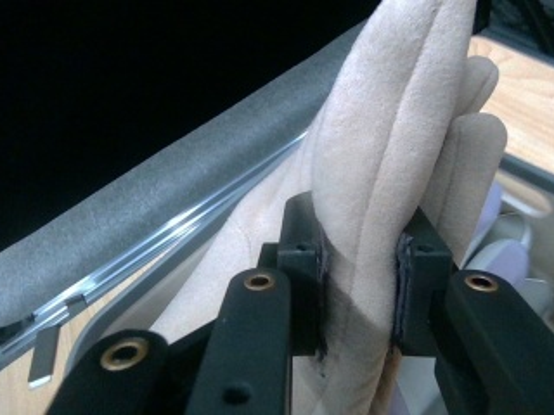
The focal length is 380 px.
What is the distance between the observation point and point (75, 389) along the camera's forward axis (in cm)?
5.2

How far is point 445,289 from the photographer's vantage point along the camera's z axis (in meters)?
0.074

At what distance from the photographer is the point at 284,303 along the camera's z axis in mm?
65

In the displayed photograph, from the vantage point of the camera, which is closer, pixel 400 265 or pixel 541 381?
pixel 541 381

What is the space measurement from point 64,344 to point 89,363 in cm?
33.4

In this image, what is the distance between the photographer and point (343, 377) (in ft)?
0.277

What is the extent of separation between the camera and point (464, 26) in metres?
0.074

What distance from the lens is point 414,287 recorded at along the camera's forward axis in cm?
7.5

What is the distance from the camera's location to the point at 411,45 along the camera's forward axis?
7.5 cm

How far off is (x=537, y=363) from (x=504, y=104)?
0.337 m

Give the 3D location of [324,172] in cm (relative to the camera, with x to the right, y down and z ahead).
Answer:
(1.1, -0.8, 8.5)

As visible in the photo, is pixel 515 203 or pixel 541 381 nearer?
pixel 541 381

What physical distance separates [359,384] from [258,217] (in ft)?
0.204

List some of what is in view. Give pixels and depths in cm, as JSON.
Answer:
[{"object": "glove", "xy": [395, 137], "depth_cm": 7.8}]

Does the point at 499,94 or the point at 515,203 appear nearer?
the point at 515,203

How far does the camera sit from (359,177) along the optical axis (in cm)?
8.1

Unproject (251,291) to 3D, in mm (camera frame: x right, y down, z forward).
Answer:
(-4, 15, 69)

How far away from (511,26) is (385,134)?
1.357m
